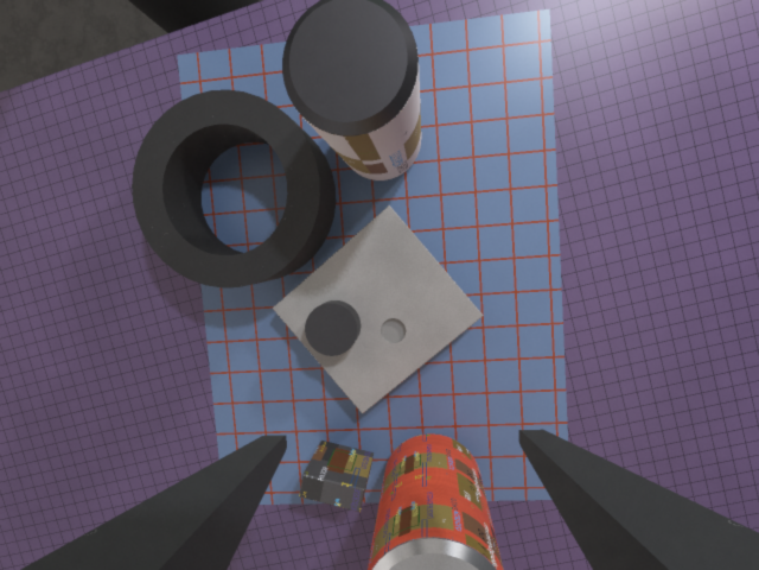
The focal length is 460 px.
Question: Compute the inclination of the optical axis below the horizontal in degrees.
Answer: around 83°

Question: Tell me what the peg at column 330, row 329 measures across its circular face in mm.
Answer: around 33 millimetres

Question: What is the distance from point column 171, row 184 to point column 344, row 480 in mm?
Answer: around 209 millimetres

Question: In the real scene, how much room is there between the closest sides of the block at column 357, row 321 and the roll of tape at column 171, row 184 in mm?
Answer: around 10 millimetres

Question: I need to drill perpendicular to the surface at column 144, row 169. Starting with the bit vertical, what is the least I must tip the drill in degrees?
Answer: around 0°

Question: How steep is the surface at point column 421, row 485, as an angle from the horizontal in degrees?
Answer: around 90°

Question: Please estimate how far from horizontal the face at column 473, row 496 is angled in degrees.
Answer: around 89°

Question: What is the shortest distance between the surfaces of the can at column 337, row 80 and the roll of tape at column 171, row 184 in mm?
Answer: around 12 millimetres

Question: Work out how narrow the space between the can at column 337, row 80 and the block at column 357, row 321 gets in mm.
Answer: around 18 millimetres

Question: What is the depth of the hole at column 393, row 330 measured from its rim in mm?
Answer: around 4 millimetres

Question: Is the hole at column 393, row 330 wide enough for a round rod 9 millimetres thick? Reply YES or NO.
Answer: YES

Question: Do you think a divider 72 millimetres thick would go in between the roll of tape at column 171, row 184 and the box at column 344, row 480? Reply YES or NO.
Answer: YES

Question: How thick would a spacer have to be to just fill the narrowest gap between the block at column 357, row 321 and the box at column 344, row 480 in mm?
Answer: around 33 millimetres

